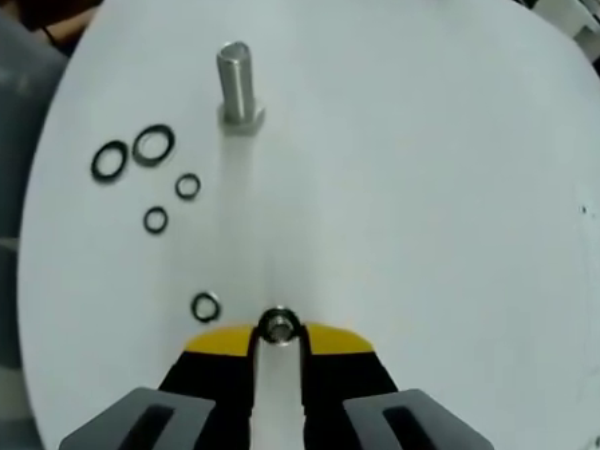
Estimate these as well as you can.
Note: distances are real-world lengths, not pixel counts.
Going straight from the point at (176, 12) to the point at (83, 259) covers 26.2 cm.
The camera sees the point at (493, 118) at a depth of 22.5 cm.
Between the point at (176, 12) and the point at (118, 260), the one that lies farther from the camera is the point at (176, 12).
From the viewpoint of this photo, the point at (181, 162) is 17.9 cm away.
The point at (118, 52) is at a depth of 20.0 cm.
